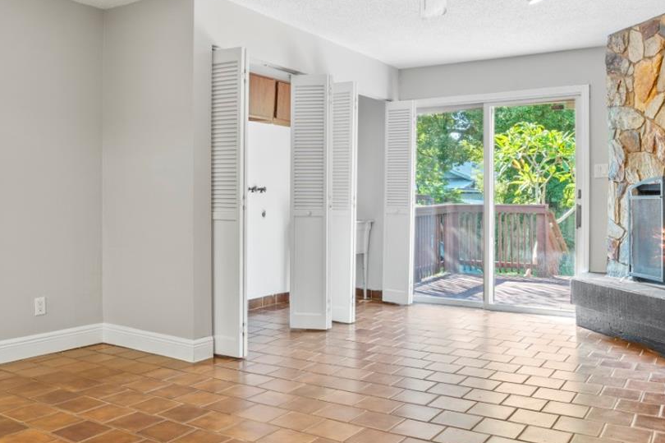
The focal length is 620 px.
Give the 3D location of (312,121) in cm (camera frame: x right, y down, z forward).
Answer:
(-15, -80, 496)

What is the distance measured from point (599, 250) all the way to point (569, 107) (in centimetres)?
131

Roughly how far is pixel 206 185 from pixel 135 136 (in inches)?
26.7

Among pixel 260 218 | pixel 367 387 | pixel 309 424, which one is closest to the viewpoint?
pixel 309 424

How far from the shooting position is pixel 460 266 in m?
6.22

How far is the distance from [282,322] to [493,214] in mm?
2242

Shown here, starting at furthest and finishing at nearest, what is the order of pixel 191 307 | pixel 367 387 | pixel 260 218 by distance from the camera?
pixel 260 218 > pixel 191 307 > pixel 367 387

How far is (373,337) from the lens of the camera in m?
4.78

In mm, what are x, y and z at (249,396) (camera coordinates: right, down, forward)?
(-436, 923, 3352)

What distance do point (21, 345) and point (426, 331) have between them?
114 inches

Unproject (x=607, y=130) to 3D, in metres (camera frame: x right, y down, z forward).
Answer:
(2.38, -0.79, 5.31)

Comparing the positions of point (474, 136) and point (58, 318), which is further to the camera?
point (474, 136)

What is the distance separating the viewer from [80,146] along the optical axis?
4.46 meters

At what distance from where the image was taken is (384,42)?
17.8ft

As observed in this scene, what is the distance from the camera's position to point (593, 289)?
15.5 ft

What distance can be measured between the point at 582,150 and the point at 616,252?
0.98m

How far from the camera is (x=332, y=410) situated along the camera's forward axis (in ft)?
10.2

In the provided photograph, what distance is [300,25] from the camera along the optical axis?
4999 millimetres

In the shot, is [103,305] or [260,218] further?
[260,218]

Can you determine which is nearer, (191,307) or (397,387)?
(397,387)

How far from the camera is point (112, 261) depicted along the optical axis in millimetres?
4574

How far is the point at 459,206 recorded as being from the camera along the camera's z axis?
616cm

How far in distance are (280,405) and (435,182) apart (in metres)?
3.59
